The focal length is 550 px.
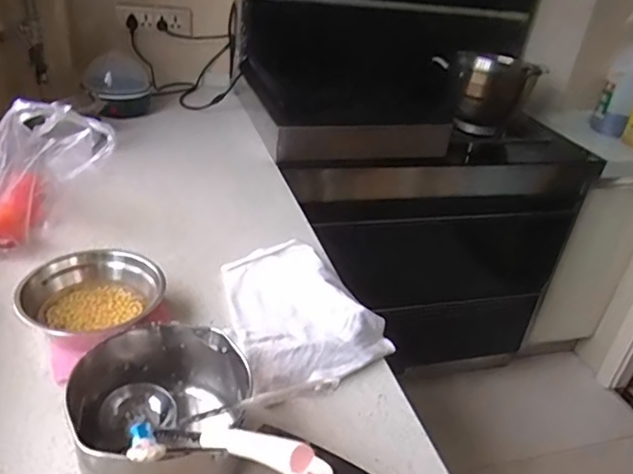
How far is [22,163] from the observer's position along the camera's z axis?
755 millimetres

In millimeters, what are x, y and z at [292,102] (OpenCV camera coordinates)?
(-70, -402, 1645)

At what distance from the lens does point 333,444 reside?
573 millimetres

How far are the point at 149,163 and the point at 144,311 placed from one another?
49.9 cm

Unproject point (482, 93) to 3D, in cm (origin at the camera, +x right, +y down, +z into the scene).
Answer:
(45.1, -39.0, 149.7)

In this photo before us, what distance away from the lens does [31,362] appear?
24.94 inches

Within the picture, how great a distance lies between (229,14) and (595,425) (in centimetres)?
168.3

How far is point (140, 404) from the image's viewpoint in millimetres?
562

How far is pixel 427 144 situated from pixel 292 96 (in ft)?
1.632

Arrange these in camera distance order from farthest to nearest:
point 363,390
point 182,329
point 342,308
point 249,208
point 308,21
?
point 308,21, point 249,208, point 342,308, point 363,390, point 182,329

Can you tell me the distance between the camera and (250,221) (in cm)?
101.9

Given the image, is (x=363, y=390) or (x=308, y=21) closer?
(x=363, y=390)

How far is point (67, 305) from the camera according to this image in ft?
2.275

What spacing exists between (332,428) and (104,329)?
0.297 meters

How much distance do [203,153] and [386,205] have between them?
51.8 cm

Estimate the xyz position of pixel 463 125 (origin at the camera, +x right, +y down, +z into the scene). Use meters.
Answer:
(0.425, -0.323, 1.590)

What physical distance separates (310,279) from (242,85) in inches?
36.58

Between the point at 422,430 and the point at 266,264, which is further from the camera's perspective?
the point at 266,264

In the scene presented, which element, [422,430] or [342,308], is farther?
[342,308]

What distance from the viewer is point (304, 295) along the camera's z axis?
29.11 inches

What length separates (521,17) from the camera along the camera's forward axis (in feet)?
5.643

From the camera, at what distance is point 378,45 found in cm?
148.5

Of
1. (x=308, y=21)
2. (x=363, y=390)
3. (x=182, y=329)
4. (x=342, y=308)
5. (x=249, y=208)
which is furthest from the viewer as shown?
(x=308, y=21)
